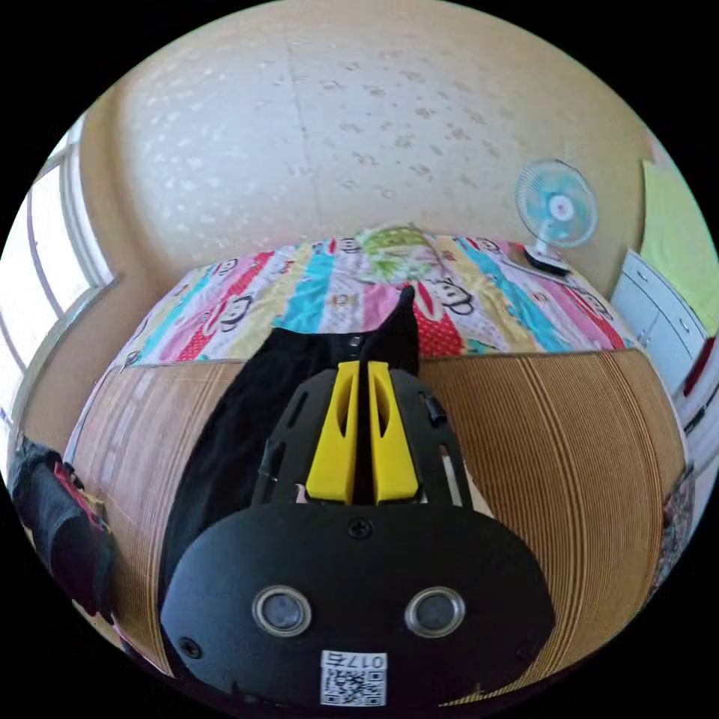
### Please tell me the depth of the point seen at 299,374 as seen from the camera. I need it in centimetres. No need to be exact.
36 centimeters

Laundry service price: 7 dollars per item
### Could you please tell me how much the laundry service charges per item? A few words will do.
7 dollars

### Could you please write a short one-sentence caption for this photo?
A gripper with yellow fingers holds a black piece of fabric over a bed in a bright room.

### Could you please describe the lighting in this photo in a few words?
Bright daylight from the left

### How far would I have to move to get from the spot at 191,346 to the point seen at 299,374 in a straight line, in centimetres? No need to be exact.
40 centimeters

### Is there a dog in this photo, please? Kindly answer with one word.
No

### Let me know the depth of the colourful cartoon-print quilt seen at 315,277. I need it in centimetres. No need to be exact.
63 centimeters

